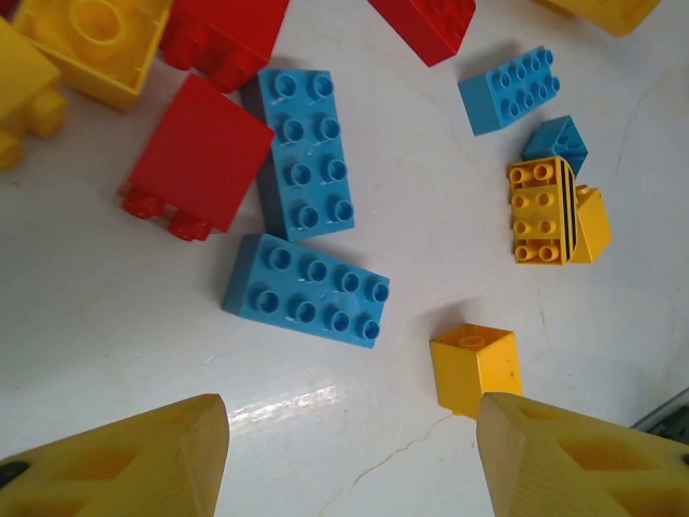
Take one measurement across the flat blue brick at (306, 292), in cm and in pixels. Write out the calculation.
Actual span ≈ 6.6 cm
Opposite edges: (232, 269), (381, 315)
Span in pixels = √((381 − 232)² + (315 − 269)²) = 156 px
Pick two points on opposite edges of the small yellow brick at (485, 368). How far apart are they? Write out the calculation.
Actual span ≈ 4.3 cm
Opposite edges: (435, 376), (518, 364)
Span in pixels = √((518 − 435)² + (376 − 364)²) = 84 px
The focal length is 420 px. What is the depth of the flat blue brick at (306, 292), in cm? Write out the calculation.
Distance = focal length × actual span ÷ span in pixels = 420 × 6.6 ÷ 156 = 17.8 cm
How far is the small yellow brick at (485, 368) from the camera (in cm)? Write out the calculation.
Distance = focal length × actual span ÷ span in pixels = 420 × 4.3 ÷ 84 = 21.5 cm
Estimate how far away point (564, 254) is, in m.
0.246
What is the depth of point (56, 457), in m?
0.066
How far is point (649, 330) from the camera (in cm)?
39.3
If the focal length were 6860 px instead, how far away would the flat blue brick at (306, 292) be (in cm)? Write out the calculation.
Distance = focal length × actual span ÷ span in pixels = 6860 × 6.6 ÷ 156 = 290.2 cm
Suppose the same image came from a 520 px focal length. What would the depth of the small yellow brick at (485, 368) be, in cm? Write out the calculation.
Distance = focal length × actual span ÷ span in pixels = 520 × 4.3 ÷ 84 = 26.6 cm
